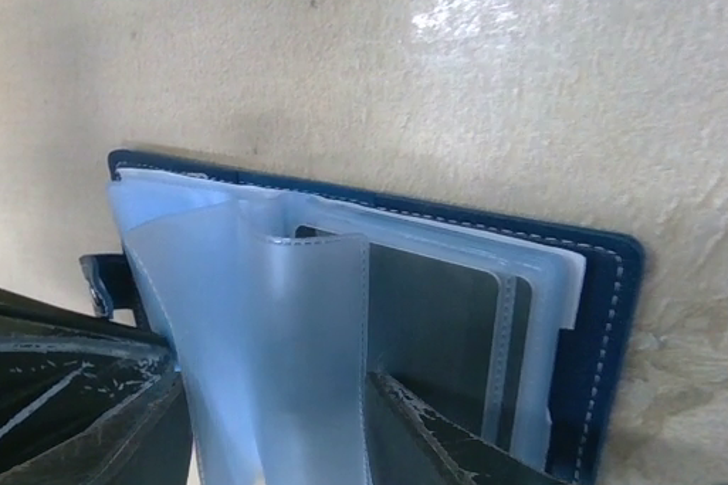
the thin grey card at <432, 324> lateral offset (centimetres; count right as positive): +4
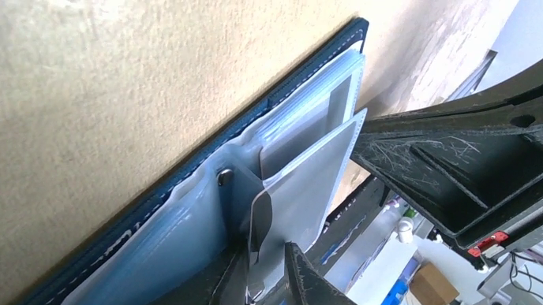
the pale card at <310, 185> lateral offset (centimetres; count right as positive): +2
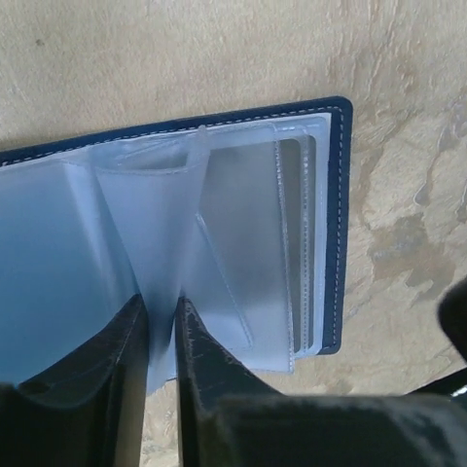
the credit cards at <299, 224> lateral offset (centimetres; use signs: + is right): +5
